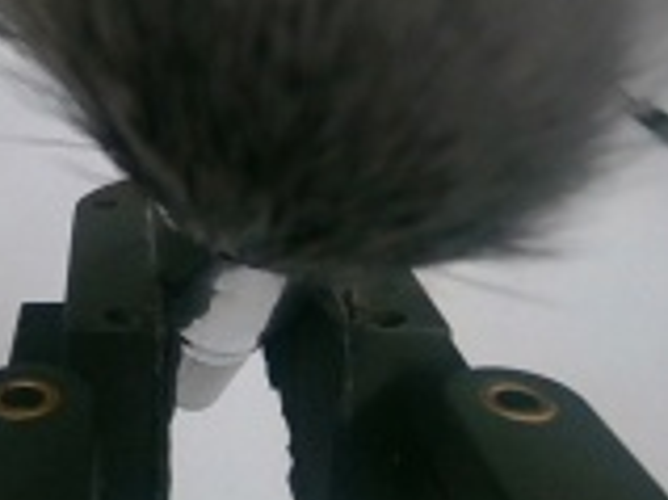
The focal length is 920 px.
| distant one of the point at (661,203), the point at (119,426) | The point at (661,203). |
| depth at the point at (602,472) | 2.8 inches. |
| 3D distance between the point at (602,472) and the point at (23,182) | 10.0 inches. |
